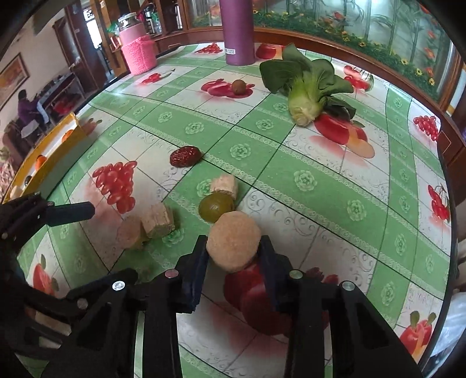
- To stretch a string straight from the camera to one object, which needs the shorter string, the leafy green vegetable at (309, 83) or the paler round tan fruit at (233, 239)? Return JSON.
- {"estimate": "the paler round tan fruit"}
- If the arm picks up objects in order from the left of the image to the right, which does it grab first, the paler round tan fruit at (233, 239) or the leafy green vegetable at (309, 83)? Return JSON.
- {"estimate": "the paler round tan fruit"}
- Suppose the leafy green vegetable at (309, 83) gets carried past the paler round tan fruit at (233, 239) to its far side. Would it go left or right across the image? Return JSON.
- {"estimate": "left"}
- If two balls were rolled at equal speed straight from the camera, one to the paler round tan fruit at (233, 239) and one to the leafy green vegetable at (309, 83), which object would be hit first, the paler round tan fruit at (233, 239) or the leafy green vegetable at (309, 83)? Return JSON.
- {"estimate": "the paler round tan fruit"}
